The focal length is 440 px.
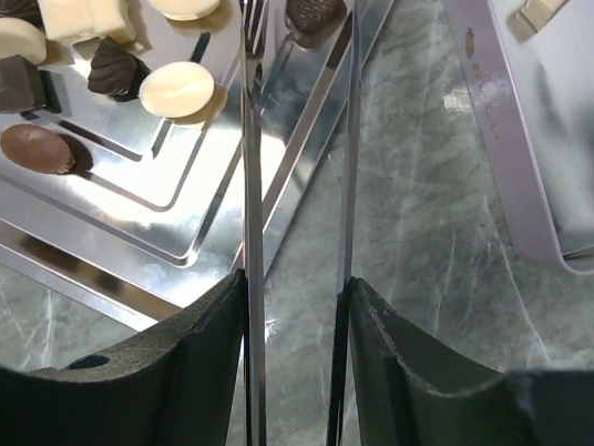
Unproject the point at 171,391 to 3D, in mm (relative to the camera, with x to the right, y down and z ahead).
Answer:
(-22, 29, 75)

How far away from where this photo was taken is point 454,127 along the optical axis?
0.773 ft

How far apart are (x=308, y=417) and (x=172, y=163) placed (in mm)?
166

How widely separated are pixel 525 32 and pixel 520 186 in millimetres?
91

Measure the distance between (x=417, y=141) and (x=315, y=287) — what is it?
9.9cm

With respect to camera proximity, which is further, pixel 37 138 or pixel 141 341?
pixel 37 138

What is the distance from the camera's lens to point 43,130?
242mm

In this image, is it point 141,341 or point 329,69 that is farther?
point 329,69

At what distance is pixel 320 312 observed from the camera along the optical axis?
0.246 metres

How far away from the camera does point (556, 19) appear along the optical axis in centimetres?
22.8

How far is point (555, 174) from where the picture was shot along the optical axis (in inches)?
9.04

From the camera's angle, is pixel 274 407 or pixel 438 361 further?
pixel 274 407

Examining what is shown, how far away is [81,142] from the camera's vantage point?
0.256 m

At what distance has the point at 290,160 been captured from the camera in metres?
0.241

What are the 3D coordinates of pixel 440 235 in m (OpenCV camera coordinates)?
(0.080, 0.007, 0.238)

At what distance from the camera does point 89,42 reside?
0.253m

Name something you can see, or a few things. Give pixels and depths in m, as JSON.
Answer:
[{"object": "dark chocolate", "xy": [314, 11], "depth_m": 0.223}]

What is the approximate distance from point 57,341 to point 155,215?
0.098m
